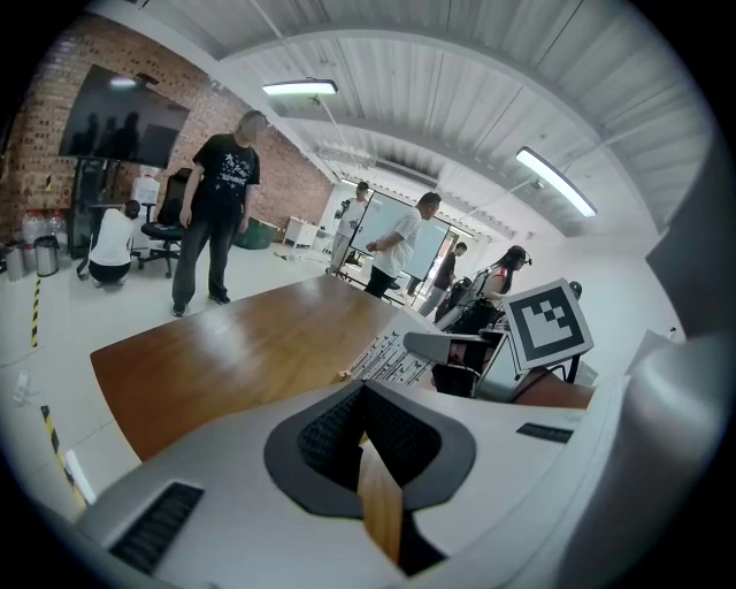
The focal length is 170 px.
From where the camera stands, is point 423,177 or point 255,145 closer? point 255,145
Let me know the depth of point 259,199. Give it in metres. 3.07 metres from the camera.
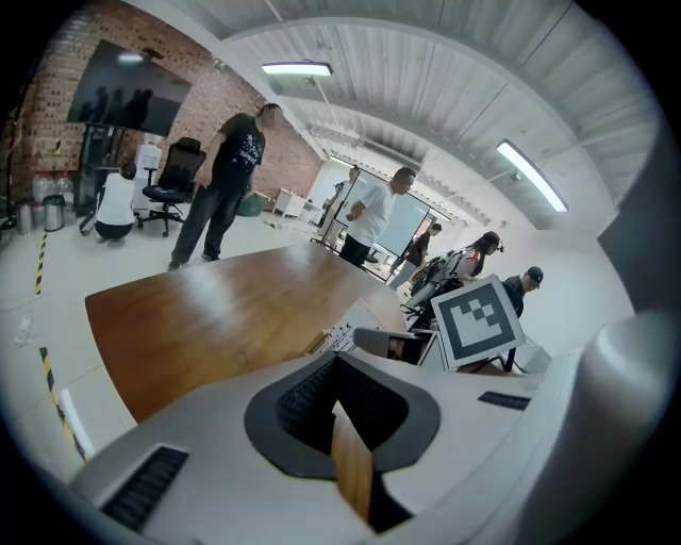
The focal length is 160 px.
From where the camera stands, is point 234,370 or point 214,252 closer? point 234,370
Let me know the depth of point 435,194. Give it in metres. 3.89 metres from the camera.
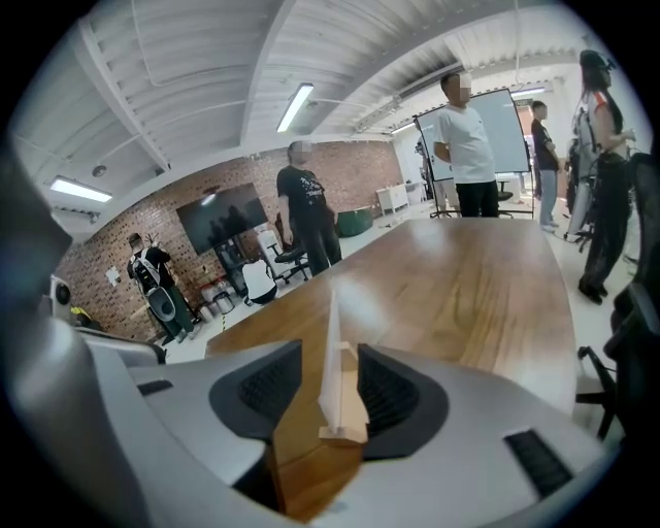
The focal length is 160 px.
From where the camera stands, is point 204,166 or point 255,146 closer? point 204,166
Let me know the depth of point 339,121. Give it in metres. 3.17 metres from the camera.
